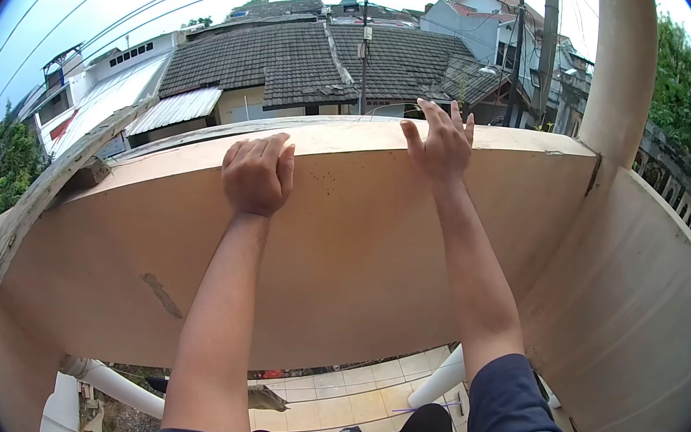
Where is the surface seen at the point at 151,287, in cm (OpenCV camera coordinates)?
(-47.2, 17.3, 49.3)

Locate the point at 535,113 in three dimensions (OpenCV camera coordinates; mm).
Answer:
(2841, -1552, 2953)

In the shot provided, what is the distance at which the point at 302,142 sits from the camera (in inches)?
16.16

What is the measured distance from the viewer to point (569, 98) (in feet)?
6.268

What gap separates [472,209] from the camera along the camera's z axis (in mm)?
367

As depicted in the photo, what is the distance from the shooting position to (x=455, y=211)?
1.200ft

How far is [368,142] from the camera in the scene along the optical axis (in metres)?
0.408

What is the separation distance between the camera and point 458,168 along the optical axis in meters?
0.382

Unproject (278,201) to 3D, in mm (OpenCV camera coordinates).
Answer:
(-96, -21, 366)

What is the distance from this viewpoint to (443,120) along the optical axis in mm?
389

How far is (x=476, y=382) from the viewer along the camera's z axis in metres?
0.253

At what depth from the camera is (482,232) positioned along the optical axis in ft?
1.163
